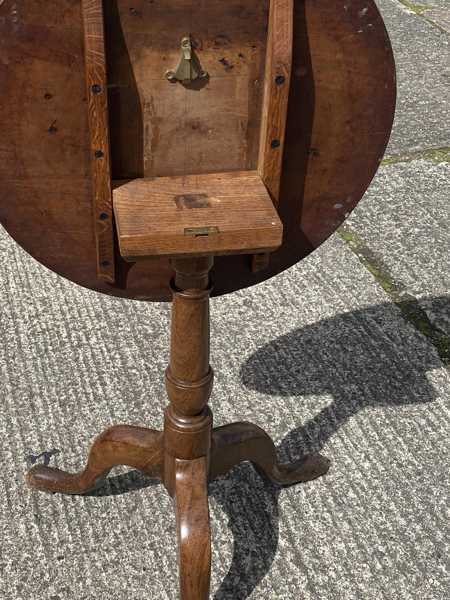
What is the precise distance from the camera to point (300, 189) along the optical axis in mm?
1928

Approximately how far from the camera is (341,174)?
6.37 feet

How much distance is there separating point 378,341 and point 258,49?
147 cm

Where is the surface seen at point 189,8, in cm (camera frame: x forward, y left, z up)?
(162, 6, 52)

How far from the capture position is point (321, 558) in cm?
227

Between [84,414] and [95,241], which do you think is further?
[84,414]

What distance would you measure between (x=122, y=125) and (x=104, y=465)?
37.4 inches

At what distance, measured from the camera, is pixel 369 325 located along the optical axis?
3031 millimetres

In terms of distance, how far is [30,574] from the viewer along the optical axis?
2.17 m

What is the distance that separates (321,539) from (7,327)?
1.24 meters

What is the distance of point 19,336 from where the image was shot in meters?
2.91

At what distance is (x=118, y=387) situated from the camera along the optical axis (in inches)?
107

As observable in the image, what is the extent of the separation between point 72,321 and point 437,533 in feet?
4.34

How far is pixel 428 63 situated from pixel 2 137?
3.50 m

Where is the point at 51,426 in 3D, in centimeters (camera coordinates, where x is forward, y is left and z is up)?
(258, 49, -36)

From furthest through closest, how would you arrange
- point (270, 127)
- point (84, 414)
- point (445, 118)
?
point (445, 118)
point (84, 414)
point (270, 127)

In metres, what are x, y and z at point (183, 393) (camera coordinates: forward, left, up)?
(2.04, 0.09, -0.21)

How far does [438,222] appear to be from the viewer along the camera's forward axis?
3.54 meters

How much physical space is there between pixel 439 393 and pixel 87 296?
119cm

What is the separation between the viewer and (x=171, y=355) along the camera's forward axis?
79.7 inches

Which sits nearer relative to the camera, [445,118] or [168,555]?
[168,555]

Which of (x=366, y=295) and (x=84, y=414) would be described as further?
(x=366, y=295)

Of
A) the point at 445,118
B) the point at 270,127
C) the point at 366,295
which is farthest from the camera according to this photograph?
the point at 445,118
